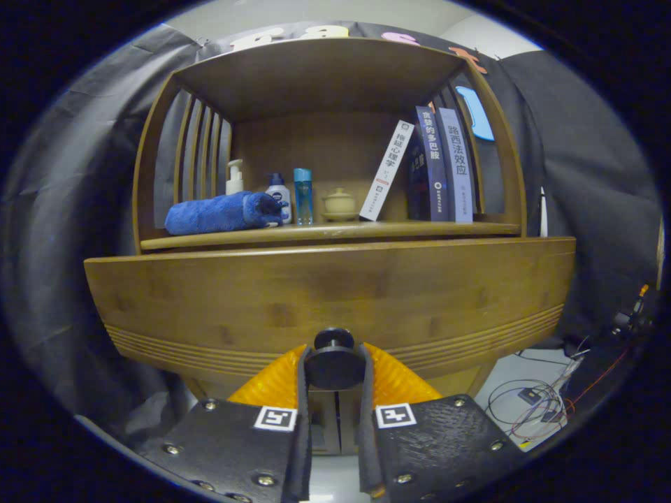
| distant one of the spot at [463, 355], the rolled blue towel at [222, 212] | The rolled blue towel at [222, 212]. |
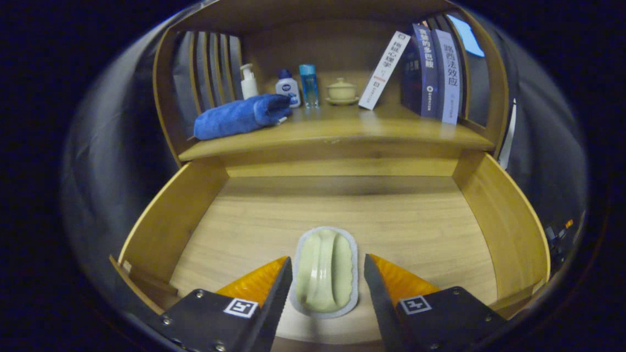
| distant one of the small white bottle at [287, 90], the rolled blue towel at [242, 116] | The small white bottle. |
